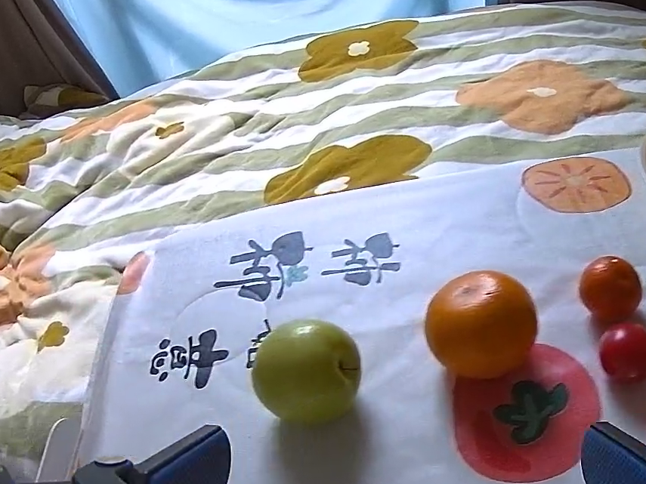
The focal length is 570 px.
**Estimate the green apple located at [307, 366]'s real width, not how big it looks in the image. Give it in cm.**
approximately 5.4 centimetres

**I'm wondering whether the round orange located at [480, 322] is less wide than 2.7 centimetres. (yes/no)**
no

